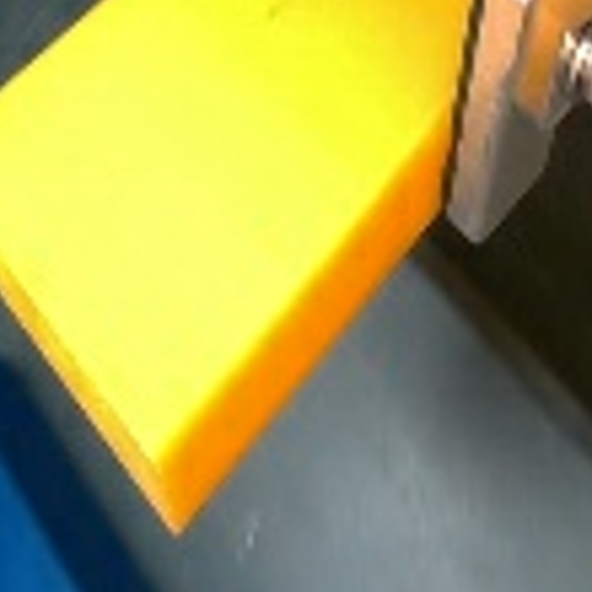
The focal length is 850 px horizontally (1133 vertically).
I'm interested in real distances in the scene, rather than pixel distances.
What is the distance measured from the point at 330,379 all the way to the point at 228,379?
0.699 ft

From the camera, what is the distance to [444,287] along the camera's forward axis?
10.46 inches

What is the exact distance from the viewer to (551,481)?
0.976 ft

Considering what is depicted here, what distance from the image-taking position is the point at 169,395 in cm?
11.5

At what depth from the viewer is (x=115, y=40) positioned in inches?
5.51

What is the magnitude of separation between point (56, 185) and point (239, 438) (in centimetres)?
4.0

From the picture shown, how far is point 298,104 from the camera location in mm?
135

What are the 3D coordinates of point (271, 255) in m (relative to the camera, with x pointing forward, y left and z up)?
(0.124, 0.003, 0.005)

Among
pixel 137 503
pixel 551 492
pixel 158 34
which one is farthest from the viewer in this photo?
pixel 137 503

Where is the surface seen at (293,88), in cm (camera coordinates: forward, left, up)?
(13.6, 0.0, 2.5)

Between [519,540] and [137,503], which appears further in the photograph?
[137,503]

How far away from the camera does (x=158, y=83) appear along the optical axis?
0.136 metres

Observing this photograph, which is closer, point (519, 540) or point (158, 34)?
point (158, 34)

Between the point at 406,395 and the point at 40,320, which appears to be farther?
the point at 406,395

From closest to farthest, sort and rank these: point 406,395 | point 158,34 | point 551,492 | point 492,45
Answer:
point 492,45, point 158,34, point 551,492, point 406,395

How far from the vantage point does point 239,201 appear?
0.127 metres

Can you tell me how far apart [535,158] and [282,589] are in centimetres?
21.7

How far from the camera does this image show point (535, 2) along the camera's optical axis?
0.108 m

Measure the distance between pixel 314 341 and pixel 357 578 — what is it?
20.0cm

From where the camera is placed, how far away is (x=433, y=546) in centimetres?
30.8

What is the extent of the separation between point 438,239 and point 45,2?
0.213 meters

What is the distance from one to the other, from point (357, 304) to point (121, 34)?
5.2 cm

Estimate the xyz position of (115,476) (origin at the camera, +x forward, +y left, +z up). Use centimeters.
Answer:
(35.5, 7.5, -5.6)
